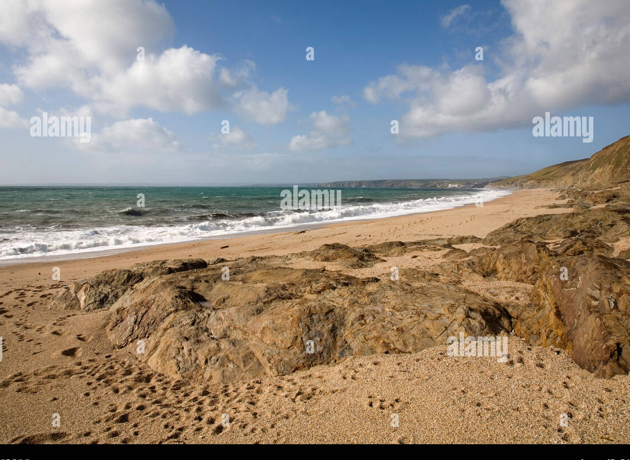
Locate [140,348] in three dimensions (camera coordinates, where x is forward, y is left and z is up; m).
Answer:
(5.27, 2.78, -1.88)

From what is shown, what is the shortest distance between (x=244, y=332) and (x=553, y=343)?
13.1 ft

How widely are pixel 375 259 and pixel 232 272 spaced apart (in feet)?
12.4

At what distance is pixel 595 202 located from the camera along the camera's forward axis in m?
20.1

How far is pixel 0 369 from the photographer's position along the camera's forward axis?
4908 mm

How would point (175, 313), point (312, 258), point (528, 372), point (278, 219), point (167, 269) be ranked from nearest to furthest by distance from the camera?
point (528, 372)
point (175, 313)
point (167, 269)
point (312, 258)
point (278, 219)

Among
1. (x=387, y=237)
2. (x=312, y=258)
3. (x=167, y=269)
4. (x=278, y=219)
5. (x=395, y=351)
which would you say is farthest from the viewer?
(x=278, y=219)

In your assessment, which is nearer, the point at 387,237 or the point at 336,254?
the point at 336,254

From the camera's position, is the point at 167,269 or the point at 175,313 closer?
the point at 175,313

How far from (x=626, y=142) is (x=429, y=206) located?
104ft

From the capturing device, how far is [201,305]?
5.64m

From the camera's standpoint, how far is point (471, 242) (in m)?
10.6

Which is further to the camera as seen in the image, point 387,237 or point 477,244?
point 387,237

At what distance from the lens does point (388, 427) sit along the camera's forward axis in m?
3.19

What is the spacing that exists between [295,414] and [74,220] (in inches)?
1188

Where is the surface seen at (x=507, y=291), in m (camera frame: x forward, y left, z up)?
(5.77, -3.30, -1.05)

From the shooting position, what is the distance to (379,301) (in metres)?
5.17

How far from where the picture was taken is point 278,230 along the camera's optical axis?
21597 mm

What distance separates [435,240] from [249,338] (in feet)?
26.7

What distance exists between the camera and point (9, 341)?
18.8 feet

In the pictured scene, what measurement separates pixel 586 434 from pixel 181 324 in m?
4.89

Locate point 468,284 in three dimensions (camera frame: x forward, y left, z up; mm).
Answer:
(6261, -2873, -1027)

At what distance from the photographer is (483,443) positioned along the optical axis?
2.89 meters
